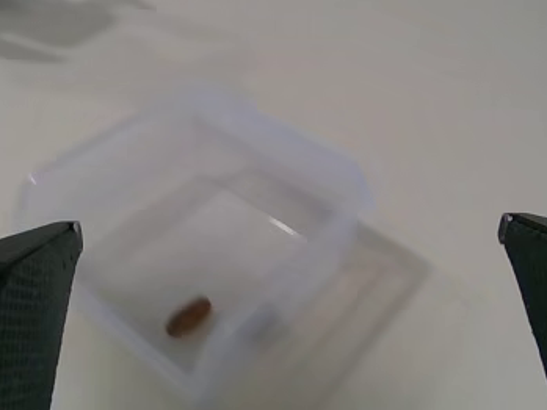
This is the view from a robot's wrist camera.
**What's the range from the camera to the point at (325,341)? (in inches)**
9.9 inches.

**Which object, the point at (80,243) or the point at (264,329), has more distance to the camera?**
The point at (264,329).

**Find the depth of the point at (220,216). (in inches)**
11.6 inches.

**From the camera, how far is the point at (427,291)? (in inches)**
10.8 inches.

